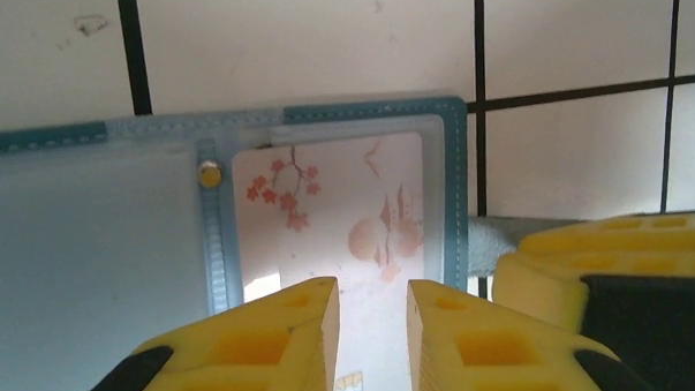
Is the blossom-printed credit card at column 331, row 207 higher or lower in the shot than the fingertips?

Higher

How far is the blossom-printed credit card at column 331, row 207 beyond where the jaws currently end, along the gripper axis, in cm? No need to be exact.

Approximately 4 cm

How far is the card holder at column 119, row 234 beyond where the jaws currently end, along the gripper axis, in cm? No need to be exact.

Approximately 2 cm

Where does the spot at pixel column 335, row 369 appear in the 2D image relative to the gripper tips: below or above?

Below

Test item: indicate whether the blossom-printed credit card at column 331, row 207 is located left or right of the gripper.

Left

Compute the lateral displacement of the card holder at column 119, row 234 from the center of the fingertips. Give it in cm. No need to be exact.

6 cm to the left

